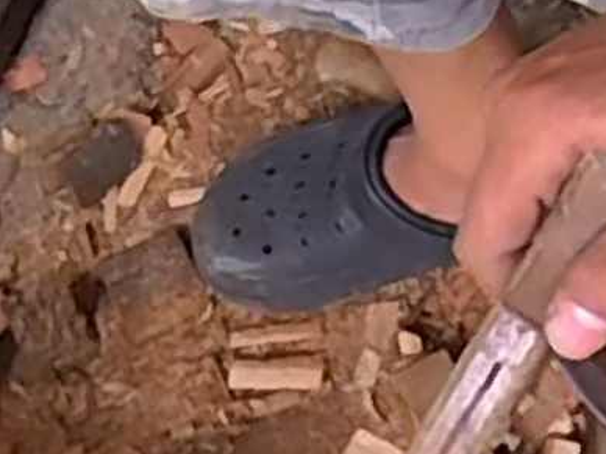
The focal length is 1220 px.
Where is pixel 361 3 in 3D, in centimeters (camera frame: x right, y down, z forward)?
(2.7, -10.3, 55.9)

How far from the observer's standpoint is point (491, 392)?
34.3 cm

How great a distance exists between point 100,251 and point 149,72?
0.451ft

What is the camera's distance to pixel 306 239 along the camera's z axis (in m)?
0.762

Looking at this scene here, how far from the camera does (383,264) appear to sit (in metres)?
0.770

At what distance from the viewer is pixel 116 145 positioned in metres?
0.851

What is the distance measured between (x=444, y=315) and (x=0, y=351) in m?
0.297

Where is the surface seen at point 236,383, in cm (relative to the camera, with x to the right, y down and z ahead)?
(-4.3, 10.2, 80.4)

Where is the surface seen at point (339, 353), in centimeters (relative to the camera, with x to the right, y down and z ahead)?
(2.5, 8.3, 80.7)

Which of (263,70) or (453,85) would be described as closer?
(453,85)

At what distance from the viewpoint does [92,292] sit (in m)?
0.841

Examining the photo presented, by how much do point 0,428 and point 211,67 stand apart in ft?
0.937

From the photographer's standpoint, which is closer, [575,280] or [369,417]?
[575,280]

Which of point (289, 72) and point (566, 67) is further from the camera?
point (289, 72)

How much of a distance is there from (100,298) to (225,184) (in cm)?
11.9

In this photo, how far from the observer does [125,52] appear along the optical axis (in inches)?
34.99

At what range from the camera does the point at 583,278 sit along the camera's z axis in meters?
0.323

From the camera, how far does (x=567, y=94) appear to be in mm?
325

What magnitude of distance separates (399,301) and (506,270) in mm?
467

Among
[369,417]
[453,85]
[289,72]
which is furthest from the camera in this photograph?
[289,72]

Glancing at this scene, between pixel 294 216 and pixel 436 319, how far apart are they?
0.122 m

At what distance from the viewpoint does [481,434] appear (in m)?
0.347

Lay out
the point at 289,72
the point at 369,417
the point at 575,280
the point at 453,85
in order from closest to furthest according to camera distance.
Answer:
1. the point at 575,280
2. the point at 453,85
3. the point at 369,417
4. the point at 289,72
